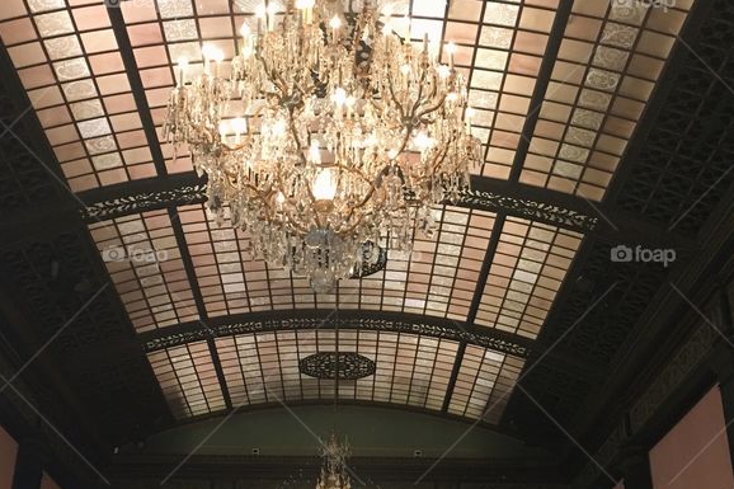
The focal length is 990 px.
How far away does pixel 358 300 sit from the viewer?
719 inches

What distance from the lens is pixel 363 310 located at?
18591 millimetres

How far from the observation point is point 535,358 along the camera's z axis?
58.2ft

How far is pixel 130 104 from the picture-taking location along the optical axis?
12427 millimetres

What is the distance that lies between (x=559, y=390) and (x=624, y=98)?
7.89 m

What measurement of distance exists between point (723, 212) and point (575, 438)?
8185 mm

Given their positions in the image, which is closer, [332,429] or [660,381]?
[660,381]

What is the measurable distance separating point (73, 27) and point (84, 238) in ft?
12.7

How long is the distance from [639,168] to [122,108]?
6483 mm

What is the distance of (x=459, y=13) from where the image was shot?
445 inches

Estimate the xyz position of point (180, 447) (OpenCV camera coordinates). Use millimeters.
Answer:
(-4025, 4397, 21291)

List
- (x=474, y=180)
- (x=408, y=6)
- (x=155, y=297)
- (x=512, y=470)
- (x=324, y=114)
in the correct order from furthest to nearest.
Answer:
1. (x=512, y=470)
2. (x=155, y=297)
3. (x=474, y=180)
4. (x=408, y=6)
5. (x=324, y=114)

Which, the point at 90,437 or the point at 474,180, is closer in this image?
the point at 474,180

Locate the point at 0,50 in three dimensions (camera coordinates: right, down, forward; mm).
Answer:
(-3920, -2075, 10686)

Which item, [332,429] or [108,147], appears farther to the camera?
[332,429]

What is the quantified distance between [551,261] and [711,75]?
5.32 m

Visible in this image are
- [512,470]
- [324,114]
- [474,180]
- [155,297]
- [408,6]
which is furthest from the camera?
[512,470]

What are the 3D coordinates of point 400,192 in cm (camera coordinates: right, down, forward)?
(27, -42, 801)

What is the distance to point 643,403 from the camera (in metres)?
15.7

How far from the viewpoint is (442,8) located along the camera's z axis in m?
11.3

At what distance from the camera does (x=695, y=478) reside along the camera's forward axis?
13.7m

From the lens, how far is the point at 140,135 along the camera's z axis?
511 inches

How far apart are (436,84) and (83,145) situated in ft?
21.4
